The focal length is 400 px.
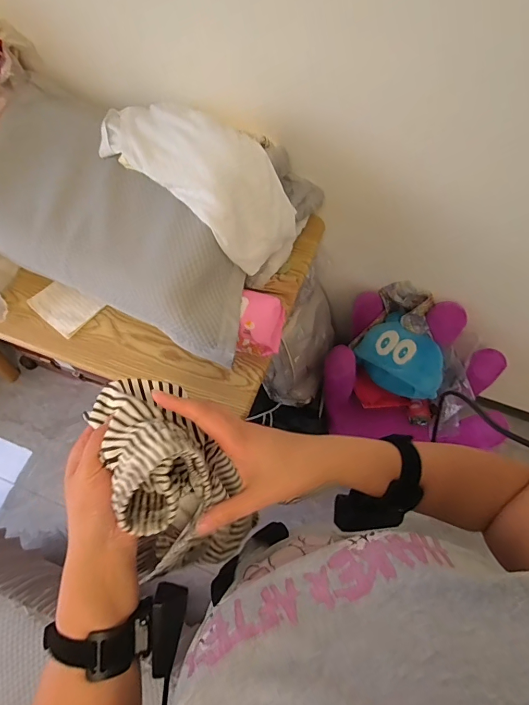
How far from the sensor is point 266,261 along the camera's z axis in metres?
0.849

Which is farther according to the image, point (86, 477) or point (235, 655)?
point (86, 477)

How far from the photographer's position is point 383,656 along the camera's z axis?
0.223 metres

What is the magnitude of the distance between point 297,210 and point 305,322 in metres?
0.312

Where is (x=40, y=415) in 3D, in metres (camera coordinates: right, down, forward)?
(-0.857, 0.240, 1.532)

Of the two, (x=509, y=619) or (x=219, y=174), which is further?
(x=219, y=174)

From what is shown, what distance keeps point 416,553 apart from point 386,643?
0.214 ft

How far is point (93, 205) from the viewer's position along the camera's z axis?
83.4 centimetres

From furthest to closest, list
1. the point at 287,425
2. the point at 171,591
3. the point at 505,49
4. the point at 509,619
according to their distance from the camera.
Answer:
1. the point at 287,425
2. the point at 505,49
3. the point at 171,591
4. the point at 509,619

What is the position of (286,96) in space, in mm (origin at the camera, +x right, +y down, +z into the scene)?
(52, -616, 983)

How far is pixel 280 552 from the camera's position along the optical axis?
0.409 metres

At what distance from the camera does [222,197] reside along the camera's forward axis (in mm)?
742

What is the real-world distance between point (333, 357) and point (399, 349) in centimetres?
18.8

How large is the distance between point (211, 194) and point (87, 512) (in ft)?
1.932

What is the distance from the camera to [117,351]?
0.884m

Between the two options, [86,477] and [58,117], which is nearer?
[86,477]

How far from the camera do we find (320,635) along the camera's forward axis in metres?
0.245

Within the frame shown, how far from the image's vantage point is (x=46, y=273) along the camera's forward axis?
2.877 feet

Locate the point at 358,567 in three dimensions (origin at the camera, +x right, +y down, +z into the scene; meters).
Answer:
(0.066, 0.152, 0.283)

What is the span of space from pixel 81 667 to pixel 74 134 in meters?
0.936

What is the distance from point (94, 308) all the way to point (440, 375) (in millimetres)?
943

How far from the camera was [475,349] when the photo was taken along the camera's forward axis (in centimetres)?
115.0

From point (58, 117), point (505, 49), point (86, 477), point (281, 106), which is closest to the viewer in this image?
point (86, 477)
